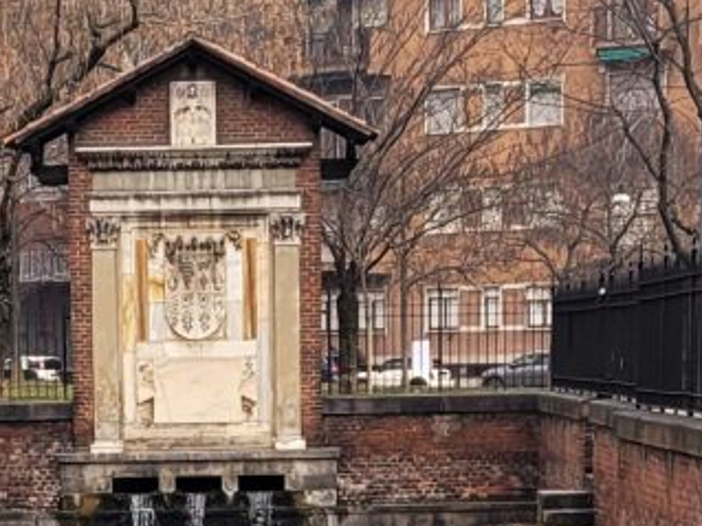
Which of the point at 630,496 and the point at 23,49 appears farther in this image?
the point at 23,49

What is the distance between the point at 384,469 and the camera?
24.4 m

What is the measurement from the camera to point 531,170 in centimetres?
3849

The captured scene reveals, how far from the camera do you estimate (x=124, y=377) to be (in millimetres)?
22805

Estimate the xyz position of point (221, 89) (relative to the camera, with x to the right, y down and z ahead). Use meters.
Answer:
(-1.65, -2.21, 22.69)

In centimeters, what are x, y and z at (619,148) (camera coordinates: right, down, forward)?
(584, -250, 3977)

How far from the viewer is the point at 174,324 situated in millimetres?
22884

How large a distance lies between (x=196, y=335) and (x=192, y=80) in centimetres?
327

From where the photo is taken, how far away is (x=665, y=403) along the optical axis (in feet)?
58.1

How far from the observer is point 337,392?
27.9 m

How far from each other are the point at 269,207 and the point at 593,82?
22.3 m

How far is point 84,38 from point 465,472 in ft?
29.5

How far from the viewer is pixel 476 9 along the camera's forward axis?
1523 inches

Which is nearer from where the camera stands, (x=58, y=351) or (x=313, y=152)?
(x=313, y=152)

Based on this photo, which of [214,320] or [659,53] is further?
[659,53]

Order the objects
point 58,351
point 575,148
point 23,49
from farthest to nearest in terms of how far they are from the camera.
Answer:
1. point 58,351
2. point 575,148
3. point 23,49

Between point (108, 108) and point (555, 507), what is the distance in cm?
744

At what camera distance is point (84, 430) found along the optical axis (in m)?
23.0

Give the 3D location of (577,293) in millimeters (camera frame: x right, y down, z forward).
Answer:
(3001, 412, 24134)

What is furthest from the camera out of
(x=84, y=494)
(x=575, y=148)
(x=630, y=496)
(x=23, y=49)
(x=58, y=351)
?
(x=58, y=351)

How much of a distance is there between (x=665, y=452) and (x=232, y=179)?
848 cm

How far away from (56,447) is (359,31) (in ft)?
44.1

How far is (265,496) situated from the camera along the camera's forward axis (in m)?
23.1
